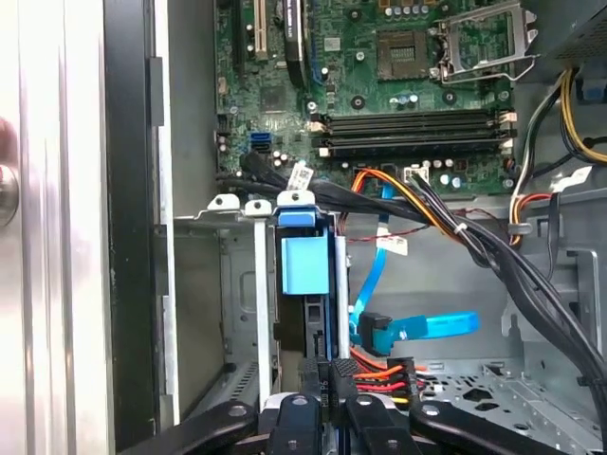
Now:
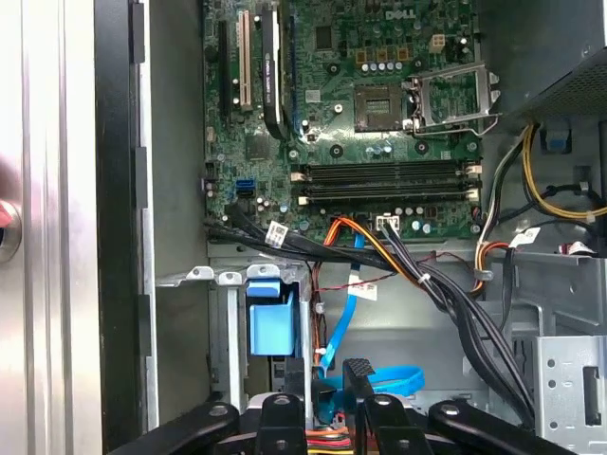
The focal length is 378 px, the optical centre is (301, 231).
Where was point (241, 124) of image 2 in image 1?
[255, 75]
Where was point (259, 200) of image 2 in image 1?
[276, 154]
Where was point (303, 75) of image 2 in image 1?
[321, 22]
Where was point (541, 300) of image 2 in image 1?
[593, 246]
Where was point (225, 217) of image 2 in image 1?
[239, 172]
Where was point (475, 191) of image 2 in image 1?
[510, 139]
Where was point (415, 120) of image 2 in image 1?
[443, 68]
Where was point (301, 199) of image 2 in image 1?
[322, 150]
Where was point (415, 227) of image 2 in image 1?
[444, 182]
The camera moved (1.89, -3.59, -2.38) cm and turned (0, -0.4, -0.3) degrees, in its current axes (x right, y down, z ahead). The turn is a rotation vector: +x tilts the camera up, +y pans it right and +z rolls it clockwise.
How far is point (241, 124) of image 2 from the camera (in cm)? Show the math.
In image 1: (255, 75)
Lens distortion: small
Without the rotation = (255, 75) rotated by (0, 0.4, 0.3) degrees = (258, 75)
Shift in y = 75 - 124 = -49 px
Pixels from centre = 75 - 231 = -156 px
Depth = (focal length * move down - pixels from centre * move ahead) / shift = (378 * (-3.59) - (-156) * (-2.38)) / (-49) = (-1357.02 - 371.28) / (-49) = -1728.3 / (-49) = 35.3 cm
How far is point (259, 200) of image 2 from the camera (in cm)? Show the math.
In image 1: (276, 154)
Lens distortion: small
Without the rotation = (276, 154) rotated by (0, 0.4, 0.3) degrees = (279, 154)
Shift in y = 154 - 200 = -46 px
Pixels from centre = 154 - 231 = -77 px
Depth = (focal length * move down - pixels from centre * move ahead) / shift = (378 * (-3.59) - (-77) * (-2.38)) / (-46) = (-1357.02 - 183.26) / (-46) = -1540.28 / (-46) = 33.5 cm
